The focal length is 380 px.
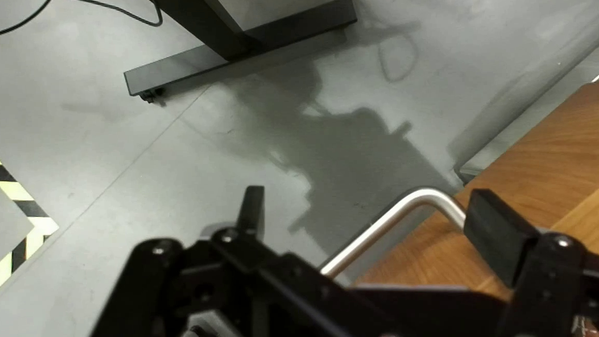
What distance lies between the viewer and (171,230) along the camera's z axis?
1.08 metres

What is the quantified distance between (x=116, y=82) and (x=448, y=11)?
2.972ft

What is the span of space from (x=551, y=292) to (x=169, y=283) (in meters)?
0.09

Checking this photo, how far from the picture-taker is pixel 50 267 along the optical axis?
3.657 feet

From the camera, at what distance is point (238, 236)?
0.378ft

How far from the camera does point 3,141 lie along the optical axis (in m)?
1.11

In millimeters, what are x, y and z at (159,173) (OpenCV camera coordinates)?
(-397, 13, 1073)

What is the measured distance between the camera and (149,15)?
104.4 centimetres

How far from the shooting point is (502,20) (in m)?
0.91

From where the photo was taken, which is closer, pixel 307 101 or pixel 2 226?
pixel 307 101

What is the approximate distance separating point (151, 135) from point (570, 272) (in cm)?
109.3

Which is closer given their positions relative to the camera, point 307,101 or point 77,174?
point 307,101

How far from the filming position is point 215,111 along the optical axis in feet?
3.43

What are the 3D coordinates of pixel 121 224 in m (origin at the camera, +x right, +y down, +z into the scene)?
(-0.510, 0.160, 1.092)

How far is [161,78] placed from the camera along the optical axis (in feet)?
3.18

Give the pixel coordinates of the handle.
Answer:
[425,194]

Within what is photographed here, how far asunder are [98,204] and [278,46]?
68.6cm

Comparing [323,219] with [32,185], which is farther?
[32,185]
